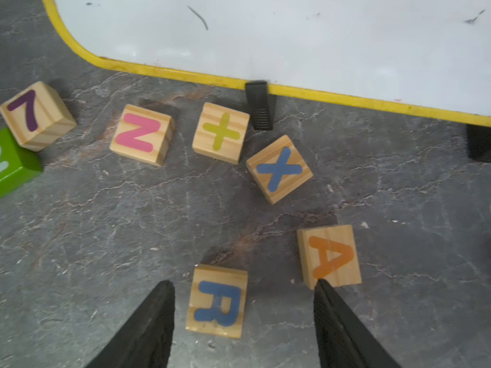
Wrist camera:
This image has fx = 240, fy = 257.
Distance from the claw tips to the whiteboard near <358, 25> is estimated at 13 centimeters.
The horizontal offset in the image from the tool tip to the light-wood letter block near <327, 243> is 5 centimeters to the right.
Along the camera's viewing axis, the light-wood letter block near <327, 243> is 14 centimeters out.
